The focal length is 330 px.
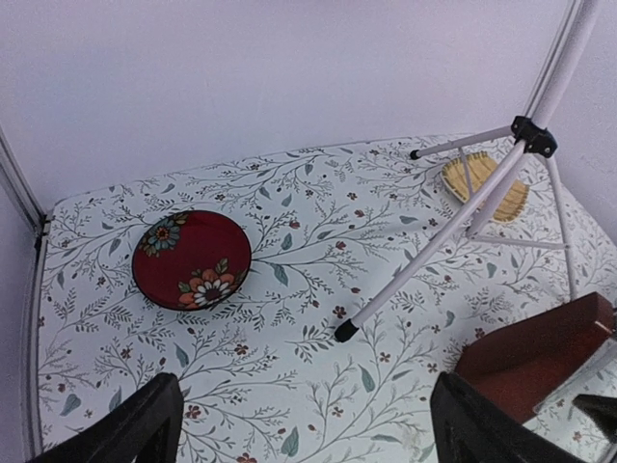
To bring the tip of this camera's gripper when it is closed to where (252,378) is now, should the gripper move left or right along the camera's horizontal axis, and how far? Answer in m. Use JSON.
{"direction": "left", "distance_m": 0.059}

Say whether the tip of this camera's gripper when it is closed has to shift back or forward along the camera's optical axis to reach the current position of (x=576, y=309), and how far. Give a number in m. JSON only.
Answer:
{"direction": "forward", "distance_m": 0.120}

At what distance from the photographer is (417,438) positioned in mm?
295

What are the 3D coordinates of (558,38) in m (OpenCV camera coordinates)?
(0.653, -0.490, 0.575)

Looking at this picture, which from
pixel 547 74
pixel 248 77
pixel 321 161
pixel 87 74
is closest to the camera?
pixel 87 74

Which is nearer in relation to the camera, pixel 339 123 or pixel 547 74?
pixel 339 123

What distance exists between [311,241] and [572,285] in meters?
0.416

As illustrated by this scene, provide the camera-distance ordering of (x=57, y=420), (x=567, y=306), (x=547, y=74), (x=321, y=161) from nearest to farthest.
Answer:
(x=567, y=306) < (x=57, y=420) < (x=321, y=161) < (x=547, y=74)

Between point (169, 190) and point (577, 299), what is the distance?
22.09 inches

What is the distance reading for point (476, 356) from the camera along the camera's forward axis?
0.320m

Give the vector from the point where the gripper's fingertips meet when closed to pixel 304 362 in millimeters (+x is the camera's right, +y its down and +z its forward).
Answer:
(-2, 99, 255)

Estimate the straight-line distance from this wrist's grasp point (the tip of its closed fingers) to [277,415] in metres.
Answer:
0.258

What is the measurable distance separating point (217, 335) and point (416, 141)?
567mm

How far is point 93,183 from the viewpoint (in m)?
0.477

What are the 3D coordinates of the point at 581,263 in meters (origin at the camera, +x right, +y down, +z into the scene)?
(0.548, 0.072, 0.492)

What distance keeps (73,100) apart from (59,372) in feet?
1.196

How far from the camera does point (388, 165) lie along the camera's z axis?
23.86 inches

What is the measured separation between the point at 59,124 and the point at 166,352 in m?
0.363

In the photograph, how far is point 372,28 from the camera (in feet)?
1.514

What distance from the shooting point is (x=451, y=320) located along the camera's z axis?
1.305 feet

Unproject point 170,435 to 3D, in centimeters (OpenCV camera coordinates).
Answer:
(-4.2, 6.4, 8.1)

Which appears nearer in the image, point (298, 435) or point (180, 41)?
point (298, 435)

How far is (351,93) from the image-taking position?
0.549 meters

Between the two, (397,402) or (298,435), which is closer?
(298,435)

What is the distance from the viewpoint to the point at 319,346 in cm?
36.3

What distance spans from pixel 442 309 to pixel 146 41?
0.540 meters

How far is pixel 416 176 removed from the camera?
0.594 meters
